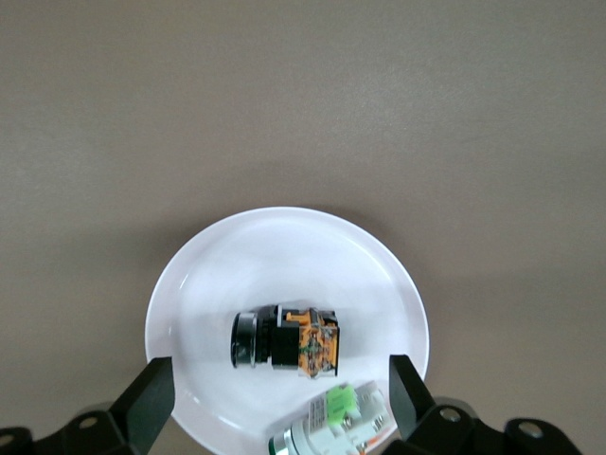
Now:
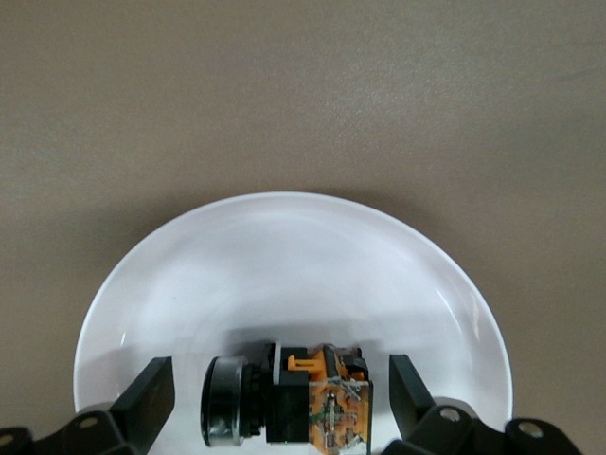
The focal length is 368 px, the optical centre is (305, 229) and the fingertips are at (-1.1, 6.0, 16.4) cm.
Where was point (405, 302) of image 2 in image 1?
[365, 281]
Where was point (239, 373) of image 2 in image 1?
[254, 323]
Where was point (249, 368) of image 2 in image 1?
[261, 319]
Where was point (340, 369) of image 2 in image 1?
[320, 321]
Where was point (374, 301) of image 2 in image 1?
[344, 280]
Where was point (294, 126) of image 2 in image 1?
[295, 164]
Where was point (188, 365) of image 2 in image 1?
[219, 321]
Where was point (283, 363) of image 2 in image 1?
[283, 316]
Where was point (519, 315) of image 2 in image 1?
[438, 291]
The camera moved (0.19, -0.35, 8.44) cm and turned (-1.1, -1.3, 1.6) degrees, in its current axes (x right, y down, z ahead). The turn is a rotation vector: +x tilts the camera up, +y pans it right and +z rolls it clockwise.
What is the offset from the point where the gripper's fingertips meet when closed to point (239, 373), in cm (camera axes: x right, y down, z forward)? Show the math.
Match in image 1: (254, 323)
Lens distortion: small
Corrected for the turn = (254, 323) rotated by (1.1, 1.3, -1.6) degrees = (265, 317)
Disparity in y = 317 - 373 = -56 px
Pixels from centre = 317 - 229 = 88 px
Depth = (focal length × move down - pixels from centre × move ahead) / disparity = (368 × (-0.35) - 88 × 8.44) / (-56) = (-128.8 - 742.72) / (-56) = -871.52 / (-56) = 15.6 cm
Right of the camera = (x - centre x) × depth / focal length = (239 - 305) × 15.6 / 368 = -2.8 cm
Down from the camera = (y - centre y) × depth / focal length = (373 - 229) × 15.6 / 368 = 6.1 cm
From the fingertips = (right, down, depth) - fingertips = (-2.8, 6.1, 15.6) - (-1.1, 6.0, 16.4) = (-1.7, 0.1, -0.8) cm
Between the fingers? yes
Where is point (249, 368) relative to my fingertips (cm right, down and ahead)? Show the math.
Match in image 1: (261, 319)
Lens distortion: small
Corrected for the turn = (261, 319) rotated by (1.1, 1.3, -1.6) degrees = (272, 312)
Disparity in y = 312 - 368 = -56 px
Pixels from centre = 312 - 229 = 83 px
Depth = (focal length × move down - pixels from centre × move ahead) / disparity = (368 × (-0.35) - 83 × 8.44) / (-56) = (-128.8 - 700.52) / (-56) = -829.32 / (-56) = 14.8 cm
Right of the camera = (x - centre x) × depth / focal length = (249 - 305) × 14.8 / 368 = -2.3 cm
Down from the camera = (y - centre y) × depth / focal length = (368 - 229) × 14.8 / 368 = 5.6 cm
From the fingertips = (right, down, depth) - fingertips = (-2.3, 5.6, 14.8) - (-1.1, 6.0, 16.4) = (-1.2, -0.4, -1.6) cm
Between the fingers? yes
